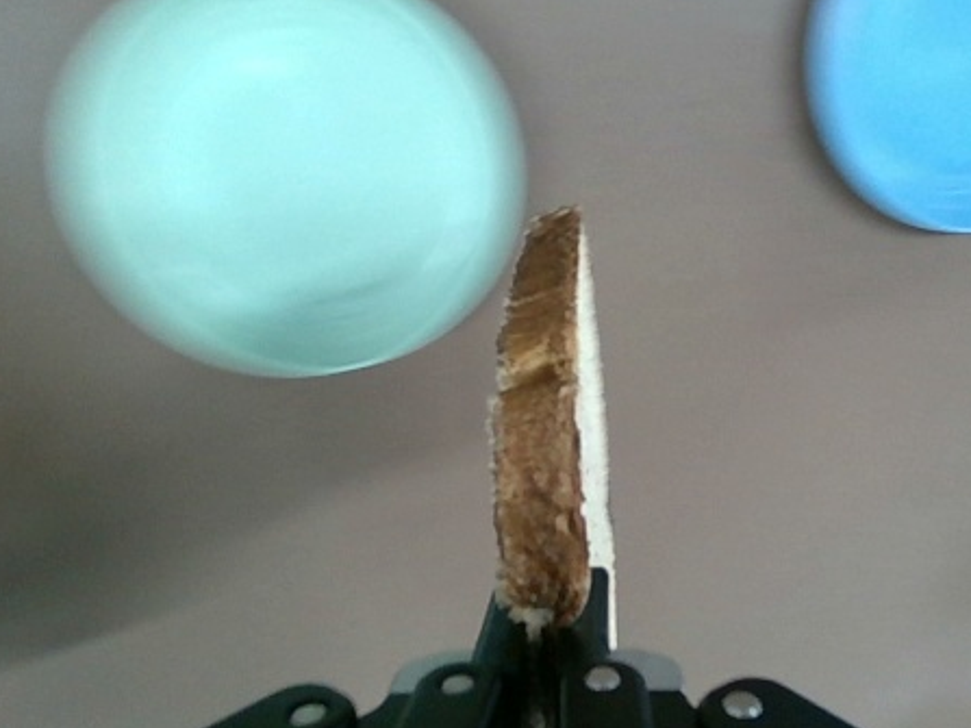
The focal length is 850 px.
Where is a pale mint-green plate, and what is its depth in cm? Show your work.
Pixel: (287, 174)
Opposite edges: (51, 166), (522, 166)
Apparent span = 522 − 51 = 471 px
Real span ≈ 22.9 cm
Distance = focal length × real span / apparent span = 850 × 22.9 / 471 = 41.3 cm
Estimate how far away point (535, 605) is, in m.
0.14
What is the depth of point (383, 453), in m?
0.48
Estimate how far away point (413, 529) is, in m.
0.50
